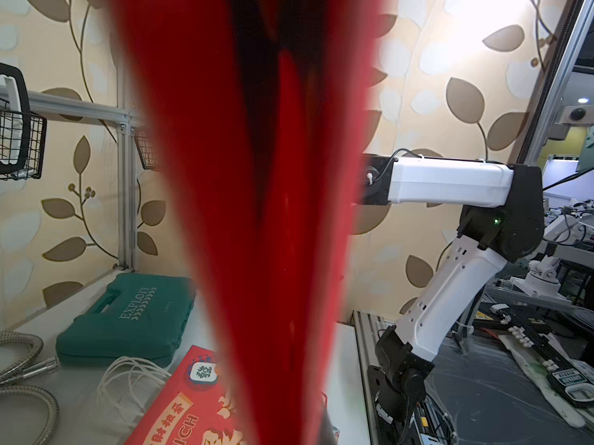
Between the green tool case near [126, 318] and the spot at pixel [480, 345], the lens is nearest to the green tool case near [126, 318].
The real-world distance between the green tool case near [126, 318] and the spot at pixel [480, 345] is approximately 89.3 cm.
From the look of it, the spot at pixel [567, 440] is 51.2 cm from the camera.
In this image, the depth of the spot at pixel [416, 221] is roughly 72.5 cm.
From the camera's viewpoint, the closer of the spot at pixel [417, 270] and the spot at pixel [83, 319] is the spot at pixel [83, 319].
The distance from the camera to the spot at pixel [586, 404] is 58.1 cm.
The real-world distance between the spot at pixel [417, 270] and the spot at pixel [567, 440] is approximately 40.0 cm.
In camera coordinates, the spot at pixel [505, 435] has a depth of 49.8 cm.
